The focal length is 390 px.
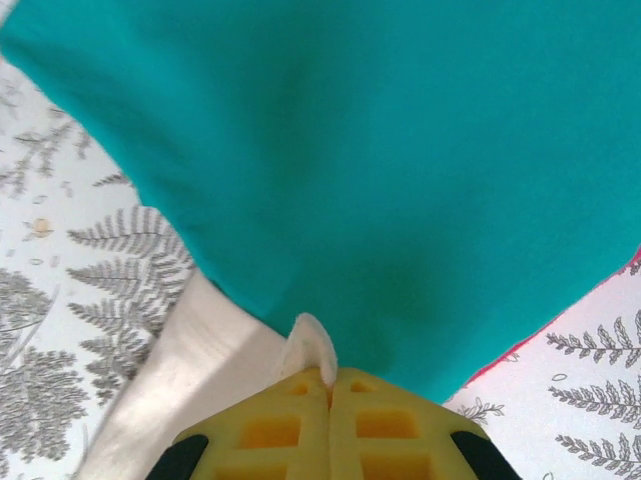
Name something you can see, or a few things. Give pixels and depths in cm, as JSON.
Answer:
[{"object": "teal t-shirt", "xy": [401, 150], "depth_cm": 11.9}]

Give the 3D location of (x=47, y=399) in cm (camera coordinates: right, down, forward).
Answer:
(-14.2, 8.2, 19.9)

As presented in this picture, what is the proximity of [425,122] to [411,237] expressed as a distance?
0.035 m

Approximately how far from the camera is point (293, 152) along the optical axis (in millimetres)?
127

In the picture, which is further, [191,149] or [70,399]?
[70,399]

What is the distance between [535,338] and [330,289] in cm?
8.5

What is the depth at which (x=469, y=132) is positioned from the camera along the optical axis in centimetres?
11.3

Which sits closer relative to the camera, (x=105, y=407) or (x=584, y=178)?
(x=584, y=178)

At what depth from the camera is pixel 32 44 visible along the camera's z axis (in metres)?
0.139

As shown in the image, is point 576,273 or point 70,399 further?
point 70,399

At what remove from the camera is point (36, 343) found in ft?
0.666

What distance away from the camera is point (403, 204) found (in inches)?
4.73

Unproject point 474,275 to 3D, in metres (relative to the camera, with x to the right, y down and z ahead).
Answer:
(0.044, 0.011, 0.115)

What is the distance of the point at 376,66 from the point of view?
117 mm

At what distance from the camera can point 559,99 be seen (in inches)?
4.21

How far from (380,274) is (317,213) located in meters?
0.028

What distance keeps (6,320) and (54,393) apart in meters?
0.049

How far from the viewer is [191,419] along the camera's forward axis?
160 mm
